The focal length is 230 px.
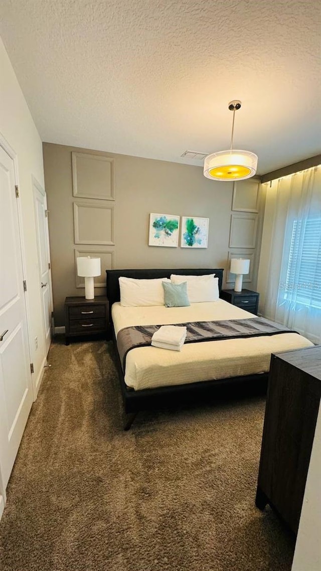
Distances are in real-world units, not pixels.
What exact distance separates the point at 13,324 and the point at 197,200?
3.51 metres

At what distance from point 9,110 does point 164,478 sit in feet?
9.15

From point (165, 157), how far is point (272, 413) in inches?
147

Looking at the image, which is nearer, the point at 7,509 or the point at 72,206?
the point at 7,509

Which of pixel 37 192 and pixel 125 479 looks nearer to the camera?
pixel 125 479

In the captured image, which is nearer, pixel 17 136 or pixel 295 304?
pixel 17 136

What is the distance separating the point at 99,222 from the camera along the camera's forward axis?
365 centimetres

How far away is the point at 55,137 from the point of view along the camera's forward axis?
10.1 feet

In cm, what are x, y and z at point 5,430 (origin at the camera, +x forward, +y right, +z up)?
(140, -95, -89)

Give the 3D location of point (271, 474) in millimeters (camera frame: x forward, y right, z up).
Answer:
(1188, 574, -982)

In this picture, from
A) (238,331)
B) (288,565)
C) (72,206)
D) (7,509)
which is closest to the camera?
(288,565)

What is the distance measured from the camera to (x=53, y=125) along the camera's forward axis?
2.76 metres

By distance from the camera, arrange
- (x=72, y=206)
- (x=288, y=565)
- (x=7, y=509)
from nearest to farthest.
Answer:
(x=288, y=565) → (x=7, y=509) → (x=72, y=206)

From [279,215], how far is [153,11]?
354cm

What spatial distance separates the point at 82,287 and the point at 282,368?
10.7 ft

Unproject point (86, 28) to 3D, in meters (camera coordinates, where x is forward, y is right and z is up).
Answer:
(1.51, -0.49, 1.69)

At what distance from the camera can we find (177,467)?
1.54 meters

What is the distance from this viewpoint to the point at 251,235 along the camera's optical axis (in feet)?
15.1

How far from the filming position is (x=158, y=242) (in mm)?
3988

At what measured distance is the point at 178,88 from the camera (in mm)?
2061

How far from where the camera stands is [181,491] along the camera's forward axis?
1.38 meters

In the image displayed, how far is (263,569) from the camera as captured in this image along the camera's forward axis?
106 centimetres

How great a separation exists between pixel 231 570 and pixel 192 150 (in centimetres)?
405
